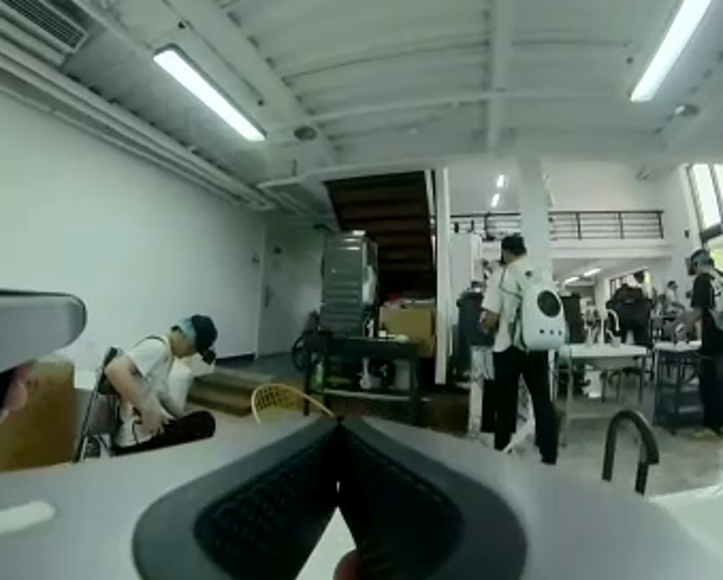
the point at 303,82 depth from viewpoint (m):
2.18
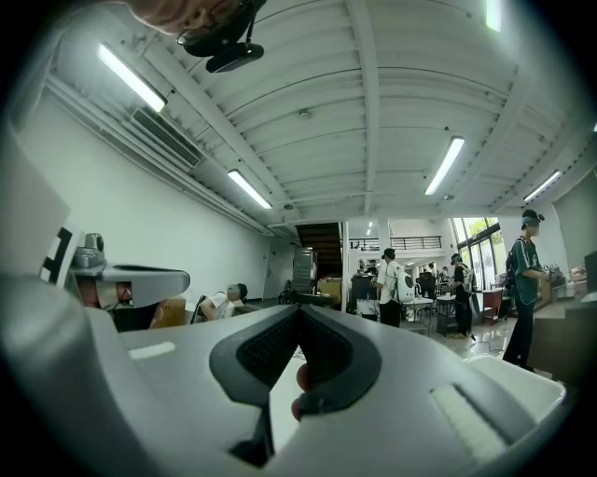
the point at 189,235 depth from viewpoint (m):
2.34
